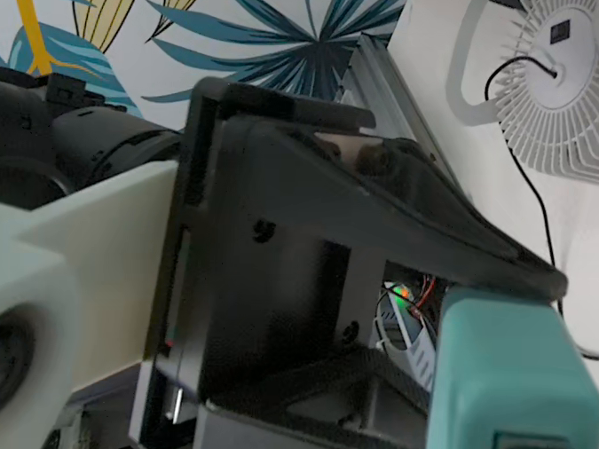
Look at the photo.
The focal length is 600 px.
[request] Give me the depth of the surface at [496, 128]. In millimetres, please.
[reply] about 461 millimetres
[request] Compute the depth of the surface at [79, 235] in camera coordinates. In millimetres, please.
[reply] about 144 millimetres
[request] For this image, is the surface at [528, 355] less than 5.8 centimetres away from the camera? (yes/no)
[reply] no
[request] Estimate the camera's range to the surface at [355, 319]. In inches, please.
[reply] about 7.9 inches
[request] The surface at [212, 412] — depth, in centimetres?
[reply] about 16.3 centimetres
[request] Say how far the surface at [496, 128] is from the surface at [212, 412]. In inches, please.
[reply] about 14.4 inches
